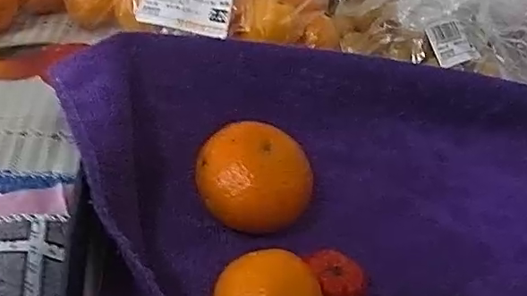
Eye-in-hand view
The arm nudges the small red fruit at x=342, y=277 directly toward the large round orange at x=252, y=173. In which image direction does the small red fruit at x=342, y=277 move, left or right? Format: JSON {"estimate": "left"}
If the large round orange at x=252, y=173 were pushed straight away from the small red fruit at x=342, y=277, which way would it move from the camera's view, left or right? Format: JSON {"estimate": "left"}
